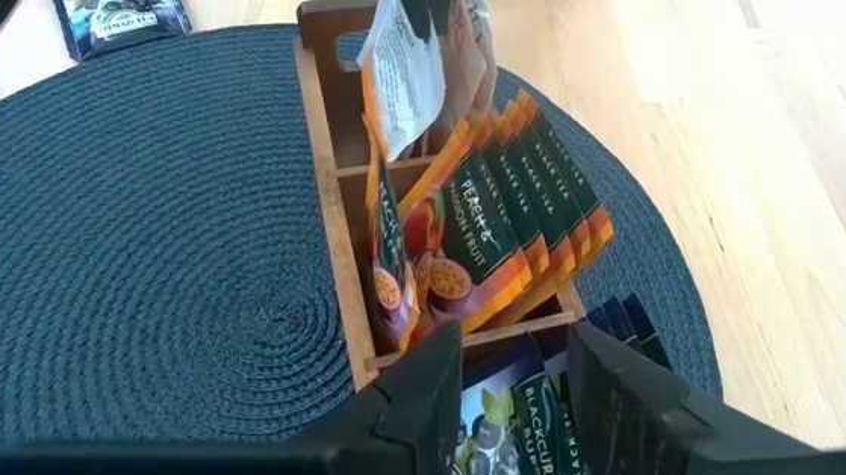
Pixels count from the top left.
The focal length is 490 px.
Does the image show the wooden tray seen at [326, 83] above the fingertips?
Yes.
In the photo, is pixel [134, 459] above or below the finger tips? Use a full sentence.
In the photo, pixel [134, 459] is below the finger tips.
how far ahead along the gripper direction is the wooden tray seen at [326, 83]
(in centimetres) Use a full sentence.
Projected onto the approach axis, the distance from the fingertips to the wooden tray comes to 14 centimetres.
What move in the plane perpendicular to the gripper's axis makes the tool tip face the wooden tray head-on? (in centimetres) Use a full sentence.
The sideways and vertical offset from the gripper's axis to the wooden tray is 8 centimetres left and 6 centimetres up.
